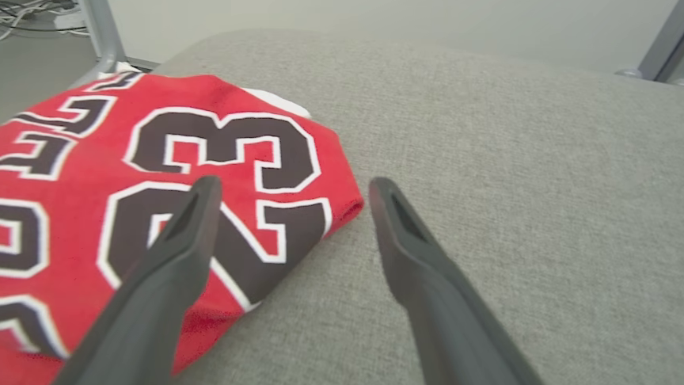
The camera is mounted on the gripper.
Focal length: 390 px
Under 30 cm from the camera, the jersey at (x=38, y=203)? yes
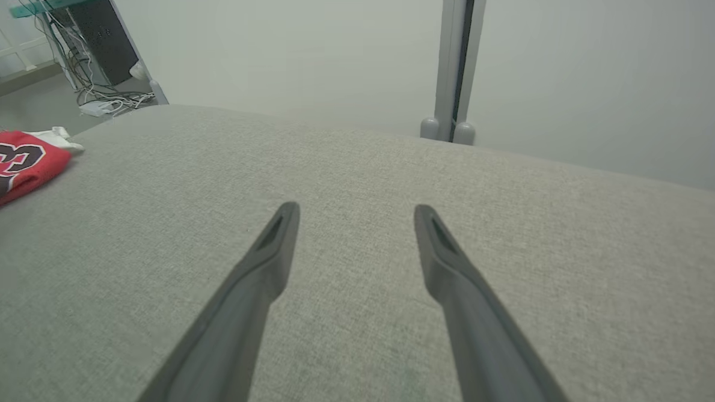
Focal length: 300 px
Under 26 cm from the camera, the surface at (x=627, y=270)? yes
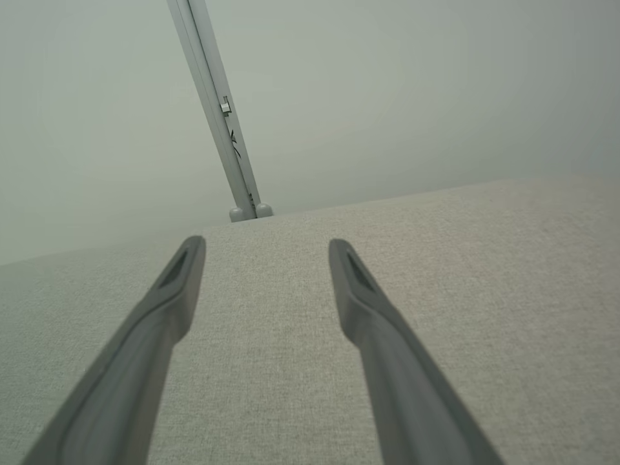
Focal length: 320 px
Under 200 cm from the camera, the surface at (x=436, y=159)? yes
